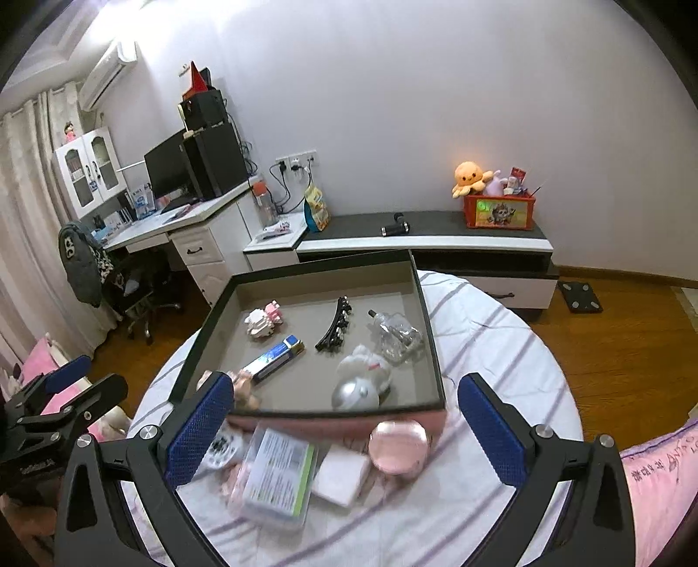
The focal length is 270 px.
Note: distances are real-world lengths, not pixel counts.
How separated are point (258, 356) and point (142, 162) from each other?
224.3 cm

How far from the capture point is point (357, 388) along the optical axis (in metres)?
0.223

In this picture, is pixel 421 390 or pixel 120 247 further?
pixel 120 247

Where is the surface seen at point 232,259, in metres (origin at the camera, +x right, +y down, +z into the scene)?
(-0.549, -0.198, 1.245)

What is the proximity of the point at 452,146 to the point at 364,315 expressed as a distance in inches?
44.70

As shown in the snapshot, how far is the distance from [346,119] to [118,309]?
198.3 centimetres

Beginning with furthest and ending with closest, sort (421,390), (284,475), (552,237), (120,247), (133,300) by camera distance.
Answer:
1. (133,300)
2. (120,247)
3. (552,237)
4. (421,390)
5. (284,475)

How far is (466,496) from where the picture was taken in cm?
16.2

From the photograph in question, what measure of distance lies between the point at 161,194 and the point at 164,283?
0.648 meters

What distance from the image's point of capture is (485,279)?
3.447 ft

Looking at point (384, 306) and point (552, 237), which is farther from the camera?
point (552, 237)

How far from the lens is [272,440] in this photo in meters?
0.199

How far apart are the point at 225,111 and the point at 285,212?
719mm

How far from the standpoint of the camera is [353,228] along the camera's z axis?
4.229ft

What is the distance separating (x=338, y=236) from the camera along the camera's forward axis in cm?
125.6

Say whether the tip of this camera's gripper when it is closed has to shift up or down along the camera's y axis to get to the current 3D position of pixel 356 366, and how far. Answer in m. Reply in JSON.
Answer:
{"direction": "down", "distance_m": 0.024}

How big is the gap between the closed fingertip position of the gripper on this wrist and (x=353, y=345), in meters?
0.193

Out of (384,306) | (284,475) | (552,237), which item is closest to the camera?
(284,475)

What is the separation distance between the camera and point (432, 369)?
0.762ft

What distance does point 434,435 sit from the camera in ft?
0.711

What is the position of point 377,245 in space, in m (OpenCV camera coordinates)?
(0.141, -0.227, 1.118)

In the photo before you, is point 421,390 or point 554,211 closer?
point 421,390

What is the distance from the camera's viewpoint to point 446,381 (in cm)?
25.7

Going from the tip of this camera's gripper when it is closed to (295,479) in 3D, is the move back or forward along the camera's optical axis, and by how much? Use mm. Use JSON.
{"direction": "forward", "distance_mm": 49}

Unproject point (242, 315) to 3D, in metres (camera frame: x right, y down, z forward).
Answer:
(-0.162, 0.026, 0.411)

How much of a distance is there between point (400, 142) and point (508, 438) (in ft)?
4.404

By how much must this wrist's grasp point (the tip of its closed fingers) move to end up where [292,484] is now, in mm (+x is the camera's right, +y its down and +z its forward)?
(-41, 109, 44)
